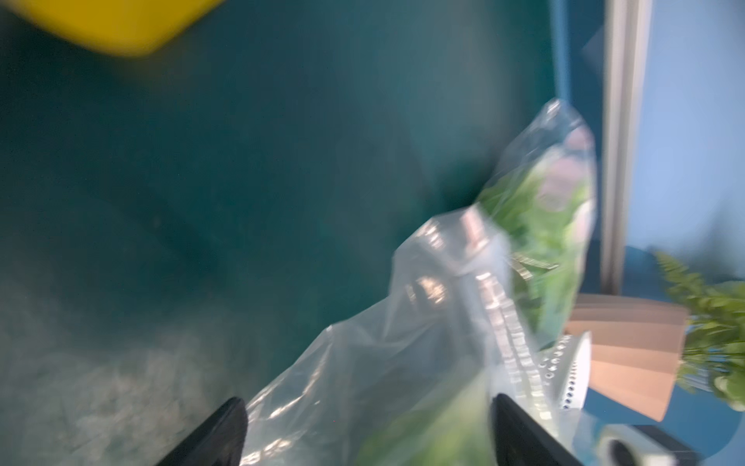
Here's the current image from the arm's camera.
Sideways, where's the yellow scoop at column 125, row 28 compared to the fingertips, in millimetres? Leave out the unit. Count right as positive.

-79

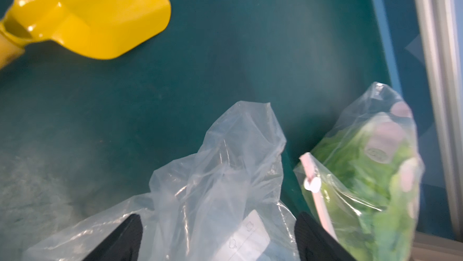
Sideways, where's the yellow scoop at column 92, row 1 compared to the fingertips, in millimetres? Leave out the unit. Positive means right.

-80

